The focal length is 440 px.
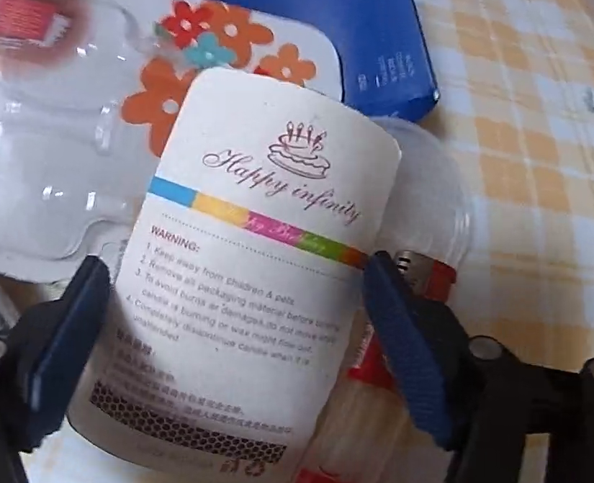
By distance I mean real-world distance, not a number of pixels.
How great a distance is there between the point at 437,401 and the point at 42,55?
147 millimetres

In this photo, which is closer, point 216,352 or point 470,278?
point 216,352

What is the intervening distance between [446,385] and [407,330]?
0.063 ft

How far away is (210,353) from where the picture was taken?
0.10 m

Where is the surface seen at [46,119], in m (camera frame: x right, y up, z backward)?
(-0.080, 0.037, -0.121)

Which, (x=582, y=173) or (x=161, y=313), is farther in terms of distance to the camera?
(x=582, y=173)

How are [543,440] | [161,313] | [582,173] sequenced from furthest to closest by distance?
[582,173] → [543,440] → [161,313]

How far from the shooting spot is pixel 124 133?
0.13m

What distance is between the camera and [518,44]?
24.1 centimetres

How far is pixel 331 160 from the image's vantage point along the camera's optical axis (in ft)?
0.36

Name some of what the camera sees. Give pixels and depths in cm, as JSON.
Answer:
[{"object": "white candle package", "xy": [245, 265], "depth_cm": 10.5}]

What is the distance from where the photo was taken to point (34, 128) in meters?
0.12

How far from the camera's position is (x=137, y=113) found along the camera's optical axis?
0.13 metres

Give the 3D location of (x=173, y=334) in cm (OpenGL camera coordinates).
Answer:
(-2.9, -2.3, -10.3)

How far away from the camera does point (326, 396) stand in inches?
4.82

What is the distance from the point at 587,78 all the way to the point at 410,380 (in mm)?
258

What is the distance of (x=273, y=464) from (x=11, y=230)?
4.16 inches

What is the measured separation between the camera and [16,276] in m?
0.12
